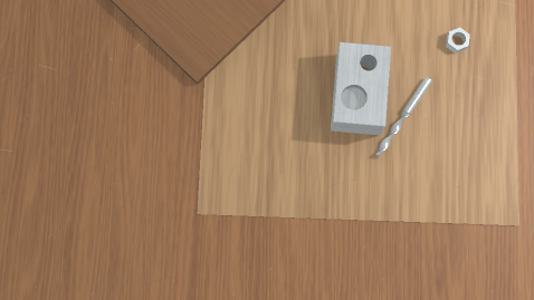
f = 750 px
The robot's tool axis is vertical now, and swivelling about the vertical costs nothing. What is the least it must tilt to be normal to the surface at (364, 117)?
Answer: 1 deg.
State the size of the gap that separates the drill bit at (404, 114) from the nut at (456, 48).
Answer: 0.036 m.
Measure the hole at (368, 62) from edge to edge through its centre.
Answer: 0.015 m.
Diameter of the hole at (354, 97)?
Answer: 0.023 m.
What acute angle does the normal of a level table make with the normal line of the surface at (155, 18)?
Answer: 0 deg.
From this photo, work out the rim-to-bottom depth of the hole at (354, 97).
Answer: 0.008 m.
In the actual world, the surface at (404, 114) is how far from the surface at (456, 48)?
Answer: 0.078 m.
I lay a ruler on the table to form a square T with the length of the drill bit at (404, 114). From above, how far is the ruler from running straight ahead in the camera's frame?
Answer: 56 deg.
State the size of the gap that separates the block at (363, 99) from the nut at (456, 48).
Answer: 0.057 m.
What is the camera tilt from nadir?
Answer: 12 deg.
